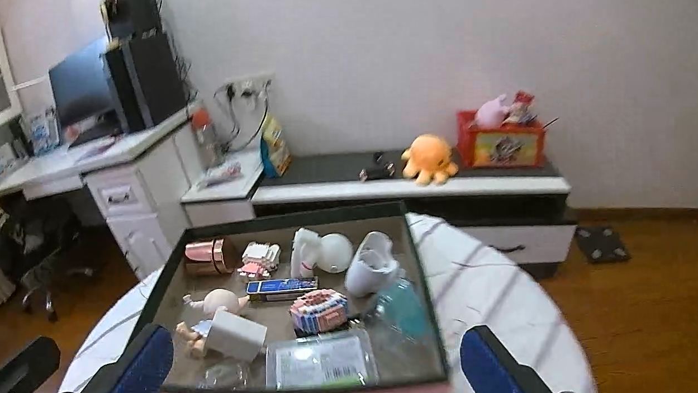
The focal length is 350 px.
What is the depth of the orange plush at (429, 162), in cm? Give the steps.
Real span ≈ 15.9 cm
Endpoints: (426, 134), (431, 180)
Span in pixels = √((431 - 426)² + (180 - 134)²) = 46 px
Depth = focal length × real span / span in pixels = 350 × 15.9 / 46 = 121.0 cm
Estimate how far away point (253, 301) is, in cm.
37.7
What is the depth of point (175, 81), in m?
1.28
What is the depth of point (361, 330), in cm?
28.3
